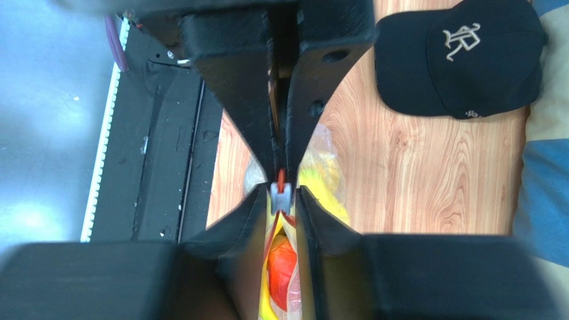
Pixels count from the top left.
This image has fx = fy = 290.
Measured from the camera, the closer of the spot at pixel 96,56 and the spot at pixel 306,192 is the spot at pixel 306,192.
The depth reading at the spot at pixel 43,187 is 39.8 centimetres.
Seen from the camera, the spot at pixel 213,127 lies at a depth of 42.8 centimetres.
